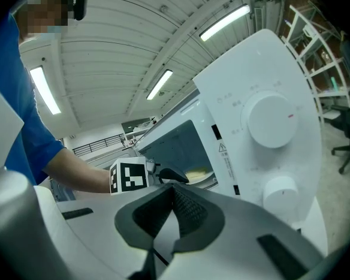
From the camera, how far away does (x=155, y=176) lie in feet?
0.680

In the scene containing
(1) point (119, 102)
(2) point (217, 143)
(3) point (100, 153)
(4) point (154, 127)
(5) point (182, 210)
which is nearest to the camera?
(5) point (182, 210)

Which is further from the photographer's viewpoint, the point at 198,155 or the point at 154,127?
the point at 198,155

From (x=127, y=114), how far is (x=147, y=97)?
139.6 cm

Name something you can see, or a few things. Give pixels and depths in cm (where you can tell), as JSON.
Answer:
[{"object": "control panel", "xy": [267, 121]}, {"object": "plate", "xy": [198, 176], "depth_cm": 27.9}]

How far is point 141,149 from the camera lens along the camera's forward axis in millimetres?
313

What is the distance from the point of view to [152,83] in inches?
94.70

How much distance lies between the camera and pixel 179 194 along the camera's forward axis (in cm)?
8.7

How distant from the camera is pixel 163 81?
2154 mm

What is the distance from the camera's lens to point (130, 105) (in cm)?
304.7

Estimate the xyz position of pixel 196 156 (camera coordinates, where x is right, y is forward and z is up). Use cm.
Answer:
(11.6, 48.4, -8.8)

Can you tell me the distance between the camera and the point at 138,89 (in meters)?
2.401

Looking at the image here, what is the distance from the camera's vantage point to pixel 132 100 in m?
2.845

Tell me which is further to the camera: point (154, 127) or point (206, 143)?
point (154, 127)

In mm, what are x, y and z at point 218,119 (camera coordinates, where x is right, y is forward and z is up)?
(44, 87, 21)

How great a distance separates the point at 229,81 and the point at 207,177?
256mm

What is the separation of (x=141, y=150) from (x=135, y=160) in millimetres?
188

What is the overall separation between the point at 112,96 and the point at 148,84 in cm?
111.8
